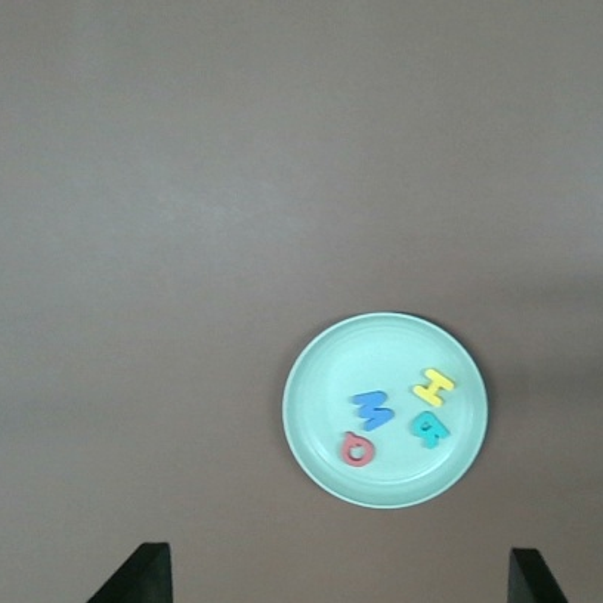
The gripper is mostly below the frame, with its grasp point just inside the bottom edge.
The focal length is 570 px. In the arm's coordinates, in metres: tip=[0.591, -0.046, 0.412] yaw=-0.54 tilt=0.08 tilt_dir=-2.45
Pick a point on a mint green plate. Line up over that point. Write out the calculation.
Mint green plate: pixel (380, 353)
Going straight down, the gripper lands at: (377, 357)
Gap right in the image ≈ 0.004 m
Gap up in the image ≈ 0.003 m
Image right, in the arm's axes = (cos(yaw), sin(yaw)) = (cos(-0.54), sin(-0.54)) = (0.858, -0.514)
Image up, in the arm's axes = (-sin(yaw), cos(yaw)) = (0.514, 0.858)
Move = gap right × image right + gap up × image up = 0.004 × (0.858, -0.514) + 0.003 × (0.514, 0.858) = (0.005, 0.001) m
Goal = tip + move = (0.591, -0.046) + (0.005, 0.001) = (0.596, -0.045) m
Distance to move = √(0.005² + 0.001²) = 0.005 m
Lined up before the move (within 0.02 m)? 0.005 < 0.02, so yes
